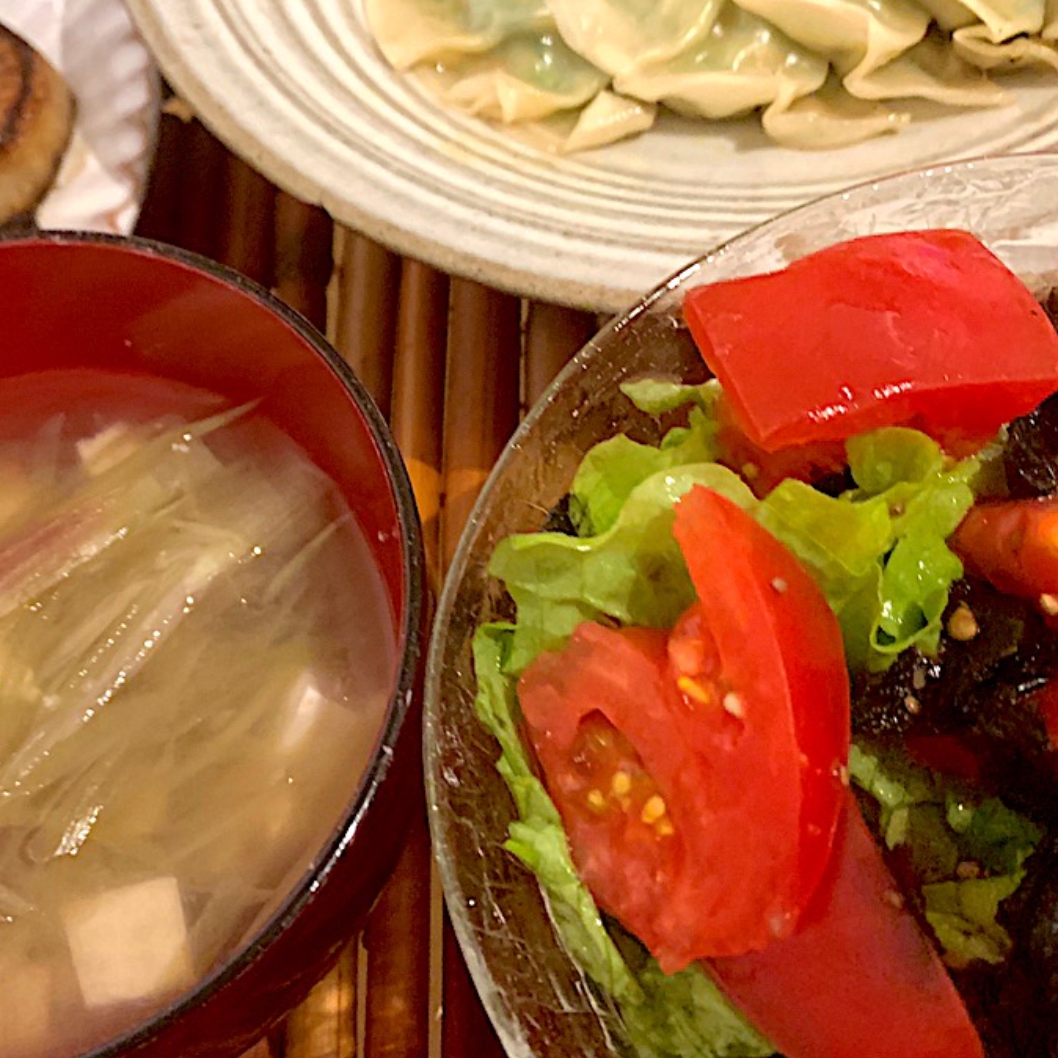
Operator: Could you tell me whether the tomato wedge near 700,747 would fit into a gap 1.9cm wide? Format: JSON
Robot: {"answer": false}
